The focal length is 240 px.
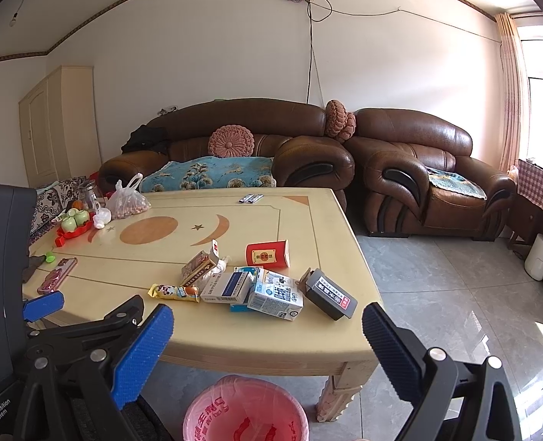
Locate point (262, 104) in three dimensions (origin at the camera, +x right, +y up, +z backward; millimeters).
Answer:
(-69, 987, -1833)

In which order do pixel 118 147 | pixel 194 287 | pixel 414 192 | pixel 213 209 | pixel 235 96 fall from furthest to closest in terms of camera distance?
pixel 118 147
pixel 235 96
pixel 414 192
pixel 213 209
pixel 194 287

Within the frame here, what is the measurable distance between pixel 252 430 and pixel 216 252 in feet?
1.830

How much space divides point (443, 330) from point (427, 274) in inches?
16.62

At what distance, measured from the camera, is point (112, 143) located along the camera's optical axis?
2281mm

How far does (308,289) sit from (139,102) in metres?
2.660

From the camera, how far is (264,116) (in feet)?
5.952

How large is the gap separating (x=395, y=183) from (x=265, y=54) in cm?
161.7

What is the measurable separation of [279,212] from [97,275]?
589mm

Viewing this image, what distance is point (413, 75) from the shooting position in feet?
5.571

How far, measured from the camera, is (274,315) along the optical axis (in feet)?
1.207

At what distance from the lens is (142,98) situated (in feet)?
6.673

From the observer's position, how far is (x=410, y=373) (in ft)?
0.224

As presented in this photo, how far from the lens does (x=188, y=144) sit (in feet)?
6.256

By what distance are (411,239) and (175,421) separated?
172.2 cm

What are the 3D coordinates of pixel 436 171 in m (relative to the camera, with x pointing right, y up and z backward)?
(1.316, 0.418, -1.532)

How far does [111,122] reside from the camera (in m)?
2.166

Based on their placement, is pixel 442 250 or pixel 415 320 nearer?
pixel 415 320

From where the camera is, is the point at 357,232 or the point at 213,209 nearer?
the point at 213,209

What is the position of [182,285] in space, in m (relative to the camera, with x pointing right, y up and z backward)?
(-0.178, -0.127, -0.436)

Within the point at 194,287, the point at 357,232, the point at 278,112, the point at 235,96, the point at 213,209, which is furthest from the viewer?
the point at 235,96

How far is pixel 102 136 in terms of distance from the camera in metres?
2.245

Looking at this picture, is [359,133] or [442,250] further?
[359,133]
